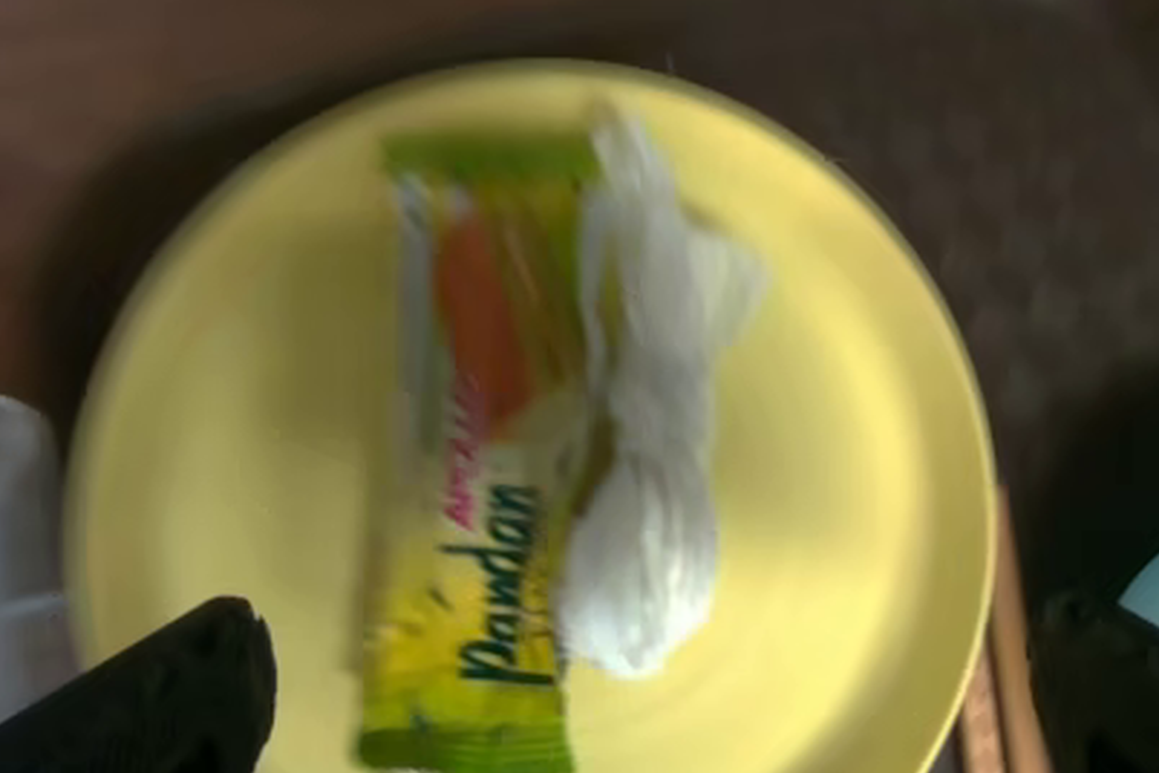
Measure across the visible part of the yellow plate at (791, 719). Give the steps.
True size ≈ 18.7 cm
Edge pixels: (79, 447), (987, 447)
Size in pixels = 987 − 79 = 908 px
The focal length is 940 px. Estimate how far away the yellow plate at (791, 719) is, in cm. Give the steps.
Distance from the camera = focal length × true size / size in pixels = 940 × 18.7 / 908 = 19.4 cm
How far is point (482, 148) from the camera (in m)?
0.215
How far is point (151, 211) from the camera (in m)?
0.222
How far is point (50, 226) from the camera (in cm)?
21.9
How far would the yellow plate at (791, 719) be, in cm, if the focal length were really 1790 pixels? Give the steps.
Distance from the camera = focal length × true size / size in pixels = 1790 × 18.7 / 908 = 36.9 cm
